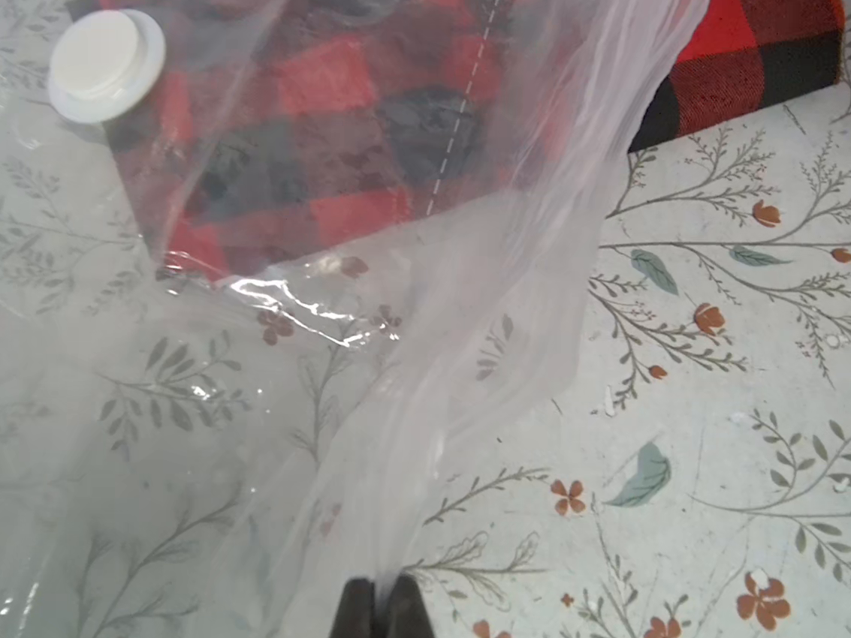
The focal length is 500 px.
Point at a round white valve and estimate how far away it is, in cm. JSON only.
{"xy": [109, 55], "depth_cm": 22.6}
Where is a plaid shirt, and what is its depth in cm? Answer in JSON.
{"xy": [304, 130], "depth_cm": 22.2}
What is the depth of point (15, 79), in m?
0.26
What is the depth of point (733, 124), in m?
0.22
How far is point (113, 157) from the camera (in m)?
0.23
